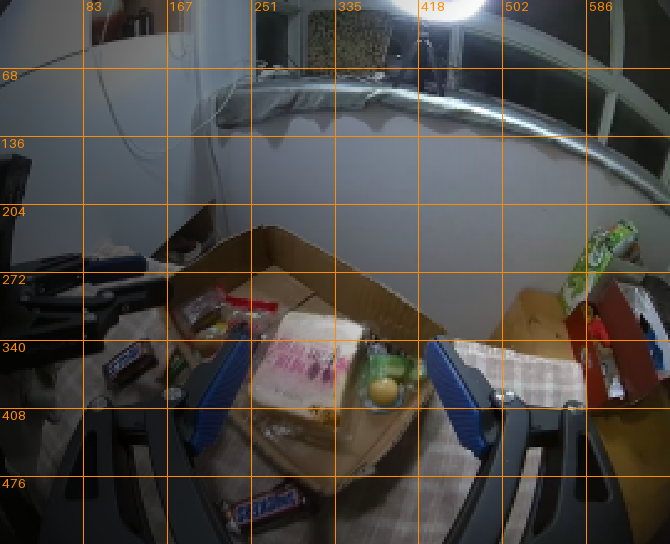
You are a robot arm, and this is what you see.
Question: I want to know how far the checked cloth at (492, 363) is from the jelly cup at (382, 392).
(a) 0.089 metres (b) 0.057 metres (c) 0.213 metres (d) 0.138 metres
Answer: (d) 0.138 metres

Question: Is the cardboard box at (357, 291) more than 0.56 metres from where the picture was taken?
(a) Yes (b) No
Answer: (b) No

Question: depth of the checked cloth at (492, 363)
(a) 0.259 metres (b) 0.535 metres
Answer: (a) 0.259 metres

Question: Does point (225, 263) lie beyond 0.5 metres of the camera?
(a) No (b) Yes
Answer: (a) No

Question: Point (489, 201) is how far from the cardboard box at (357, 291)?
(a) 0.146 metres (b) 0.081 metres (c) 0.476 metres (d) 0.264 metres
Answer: (c) 0.476 metres

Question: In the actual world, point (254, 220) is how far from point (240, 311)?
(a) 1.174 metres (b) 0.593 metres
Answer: (b) 0.593 metres

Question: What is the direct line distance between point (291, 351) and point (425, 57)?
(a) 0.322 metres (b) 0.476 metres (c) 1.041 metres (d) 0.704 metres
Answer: (d) 0.704 metres

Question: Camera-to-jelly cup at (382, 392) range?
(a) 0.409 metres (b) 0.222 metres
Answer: (b) 0.222 metres

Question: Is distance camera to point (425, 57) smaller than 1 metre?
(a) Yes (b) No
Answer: (a) Yes

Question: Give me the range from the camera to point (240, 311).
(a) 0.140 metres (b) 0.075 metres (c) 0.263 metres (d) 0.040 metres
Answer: (c) 0.263 metres

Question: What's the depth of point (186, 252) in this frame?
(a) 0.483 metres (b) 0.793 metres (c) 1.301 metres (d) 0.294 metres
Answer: (b) 0.793 metres

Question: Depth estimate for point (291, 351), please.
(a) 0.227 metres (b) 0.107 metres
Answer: (a) 0.227 metres

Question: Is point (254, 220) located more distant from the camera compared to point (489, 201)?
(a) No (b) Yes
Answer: (b) Yes

